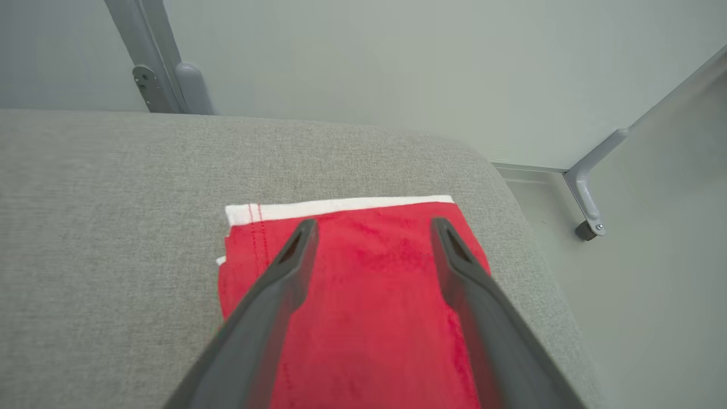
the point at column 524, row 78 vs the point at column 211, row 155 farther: the point at column 524, row 78
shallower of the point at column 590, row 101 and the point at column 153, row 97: the point at column 153, row 97
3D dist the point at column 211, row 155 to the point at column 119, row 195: 67 millimeters
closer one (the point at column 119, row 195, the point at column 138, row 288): the point at column 138, row 288
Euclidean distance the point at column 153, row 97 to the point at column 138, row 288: 493 millimeters
